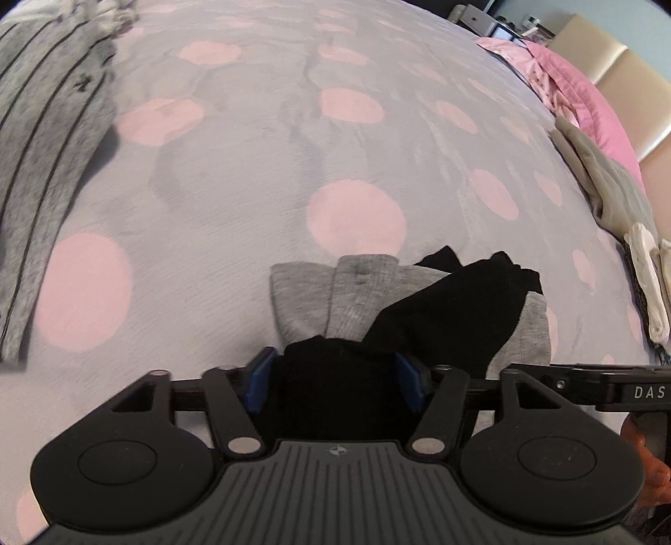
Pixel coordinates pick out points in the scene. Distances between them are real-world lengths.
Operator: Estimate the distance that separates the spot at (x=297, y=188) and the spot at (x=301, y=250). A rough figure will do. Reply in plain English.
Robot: About 51 millimetres.
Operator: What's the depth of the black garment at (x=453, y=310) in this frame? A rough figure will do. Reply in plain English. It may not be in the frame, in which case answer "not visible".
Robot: 168 millimetres from the camera.
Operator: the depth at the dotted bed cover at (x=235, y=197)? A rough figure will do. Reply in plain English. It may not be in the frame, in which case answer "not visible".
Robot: It's about 192 millimetres away.
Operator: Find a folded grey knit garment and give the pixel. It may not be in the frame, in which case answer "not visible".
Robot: (x=357, y=289)
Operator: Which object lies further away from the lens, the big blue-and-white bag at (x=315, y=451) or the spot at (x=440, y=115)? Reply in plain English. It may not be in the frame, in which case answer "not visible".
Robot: not visible
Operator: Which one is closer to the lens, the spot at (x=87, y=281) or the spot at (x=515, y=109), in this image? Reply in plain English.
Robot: The spot at (x=87, y=281), it seems.
